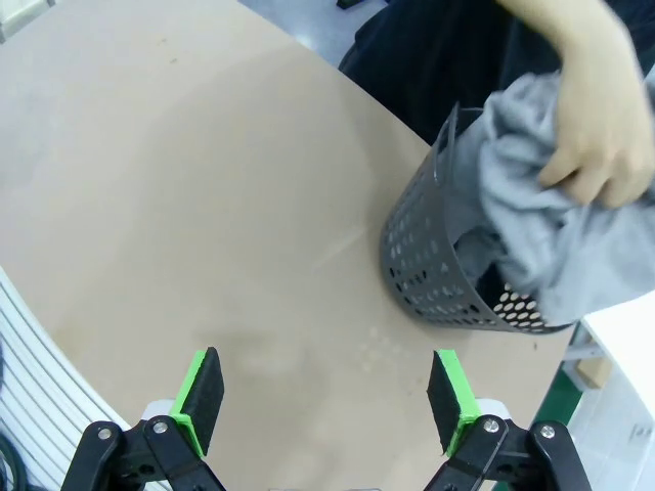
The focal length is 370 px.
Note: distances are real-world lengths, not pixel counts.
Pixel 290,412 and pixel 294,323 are 10.9 cm apart.
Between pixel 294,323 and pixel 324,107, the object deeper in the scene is pixel 324,107.
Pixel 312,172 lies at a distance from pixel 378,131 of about 13.4 cm.
